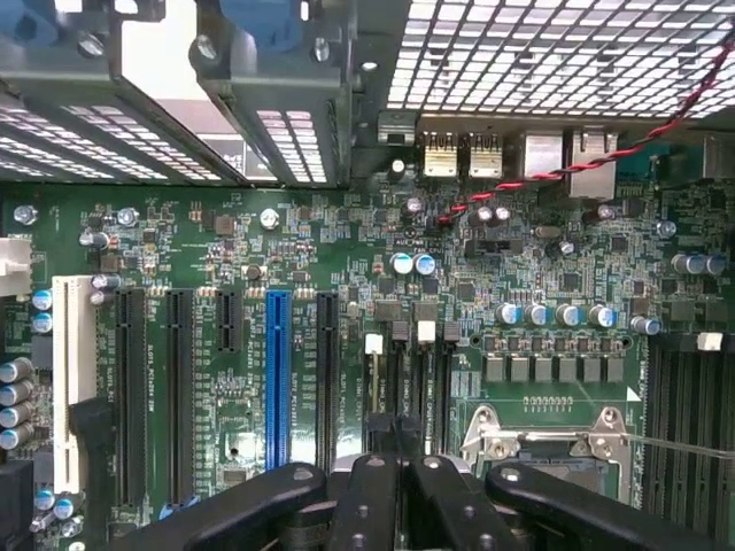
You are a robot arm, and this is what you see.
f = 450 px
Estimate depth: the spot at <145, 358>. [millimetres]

188 mm

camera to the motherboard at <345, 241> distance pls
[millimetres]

191 mm

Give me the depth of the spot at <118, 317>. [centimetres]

18.1 cm

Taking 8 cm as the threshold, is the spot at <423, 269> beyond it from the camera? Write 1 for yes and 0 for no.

1

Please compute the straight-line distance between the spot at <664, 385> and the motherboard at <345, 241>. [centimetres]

15.2 cm

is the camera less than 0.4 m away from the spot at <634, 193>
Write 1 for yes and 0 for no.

1

